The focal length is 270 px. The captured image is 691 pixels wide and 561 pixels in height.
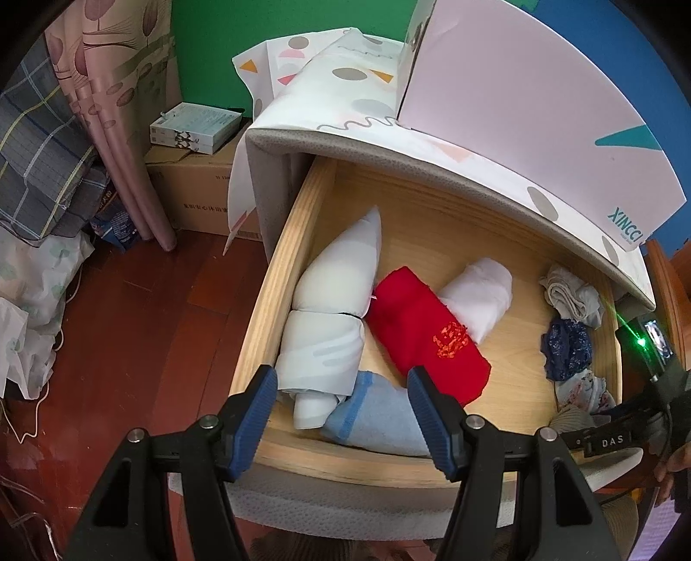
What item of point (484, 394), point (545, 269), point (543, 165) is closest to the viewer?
point (543, 165)

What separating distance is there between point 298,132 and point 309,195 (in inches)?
2.70

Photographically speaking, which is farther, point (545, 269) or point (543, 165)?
point (545, 269)

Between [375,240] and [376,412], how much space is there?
0.456 feet

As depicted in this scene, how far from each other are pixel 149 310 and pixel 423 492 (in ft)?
2.120

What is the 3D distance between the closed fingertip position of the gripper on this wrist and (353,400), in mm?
63

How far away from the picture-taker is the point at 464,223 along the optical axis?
316mm

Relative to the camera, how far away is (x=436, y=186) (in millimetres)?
146

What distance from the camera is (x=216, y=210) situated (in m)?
0.521

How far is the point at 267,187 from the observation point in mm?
182

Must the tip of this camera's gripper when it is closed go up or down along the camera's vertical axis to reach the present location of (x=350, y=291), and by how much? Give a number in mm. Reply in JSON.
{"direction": "up", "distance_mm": 39}

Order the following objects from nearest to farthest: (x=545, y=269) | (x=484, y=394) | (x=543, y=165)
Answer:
(x=543, y=165) → (x=484, y=394) → (x=545, y=269)

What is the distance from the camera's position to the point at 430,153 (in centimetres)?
13.9

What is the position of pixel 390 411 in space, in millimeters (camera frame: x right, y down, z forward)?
(35, 83, 178)

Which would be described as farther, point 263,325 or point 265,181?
point 265,181

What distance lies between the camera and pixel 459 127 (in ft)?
0.453

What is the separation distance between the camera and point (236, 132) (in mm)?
468

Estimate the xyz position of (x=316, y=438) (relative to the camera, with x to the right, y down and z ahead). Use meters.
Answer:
(-0.020, 0.114, 0.192)

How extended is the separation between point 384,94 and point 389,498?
10.76 inches

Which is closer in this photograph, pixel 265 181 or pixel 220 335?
pixel 265 181

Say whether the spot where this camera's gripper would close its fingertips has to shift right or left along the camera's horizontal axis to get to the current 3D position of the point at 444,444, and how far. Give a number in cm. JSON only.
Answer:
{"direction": "right", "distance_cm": 3.3}

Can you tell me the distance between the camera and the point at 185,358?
0.491 metres

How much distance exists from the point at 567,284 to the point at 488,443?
1.035 feet

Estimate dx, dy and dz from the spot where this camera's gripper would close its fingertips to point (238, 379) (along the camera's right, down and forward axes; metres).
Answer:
(-0.060, 0.013, 0.010)

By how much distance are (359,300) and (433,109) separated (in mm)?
148

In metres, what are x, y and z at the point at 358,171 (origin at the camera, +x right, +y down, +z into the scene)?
(0.020, -0.148, 0.292)

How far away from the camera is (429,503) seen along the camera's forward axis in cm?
10.0
